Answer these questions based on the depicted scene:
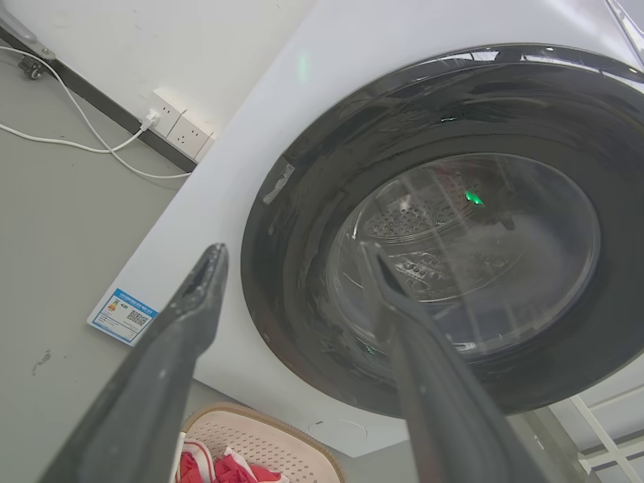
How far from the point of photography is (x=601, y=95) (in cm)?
25.9

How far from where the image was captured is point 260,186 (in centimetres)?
34.2

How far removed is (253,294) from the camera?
0.390m

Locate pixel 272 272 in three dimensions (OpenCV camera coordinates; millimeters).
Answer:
(-57, 34, 373)

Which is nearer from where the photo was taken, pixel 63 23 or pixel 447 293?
pixel 447 293

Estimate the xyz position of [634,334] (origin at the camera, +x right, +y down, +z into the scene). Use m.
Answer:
(0.360, 0.107, 0.385)

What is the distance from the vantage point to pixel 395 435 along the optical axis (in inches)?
25.75

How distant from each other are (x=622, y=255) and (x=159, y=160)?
1.029 meters

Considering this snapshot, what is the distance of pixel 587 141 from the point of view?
28.5 cm

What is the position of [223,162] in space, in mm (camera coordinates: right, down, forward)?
(-102, -83, 331)

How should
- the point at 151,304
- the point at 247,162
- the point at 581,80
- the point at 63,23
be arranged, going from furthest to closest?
1. the point at 63,23
2. the point at 151,304
3. the point at 247,162
4. the point at 581,80

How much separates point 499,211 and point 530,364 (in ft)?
0.718

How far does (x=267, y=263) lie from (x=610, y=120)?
33.7 centimetres

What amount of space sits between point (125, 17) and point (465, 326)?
3.381ft

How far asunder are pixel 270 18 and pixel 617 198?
2.608 ft

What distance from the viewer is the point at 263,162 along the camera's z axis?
327 mm

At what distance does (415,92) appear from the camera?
0.857 ft

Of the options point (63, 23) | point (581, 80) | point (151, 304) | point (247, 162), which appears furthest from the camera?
point (63, 23)

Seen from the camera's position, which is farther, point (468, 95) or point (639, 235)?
point (639, 235)

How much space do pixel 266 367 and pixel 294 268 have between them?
25.1 centimetres

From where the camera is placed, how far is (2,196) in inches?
22.05

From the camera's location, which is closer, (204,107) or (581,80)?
(581,80)

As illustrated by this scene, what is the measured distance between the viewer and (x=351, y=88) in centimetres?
28.6
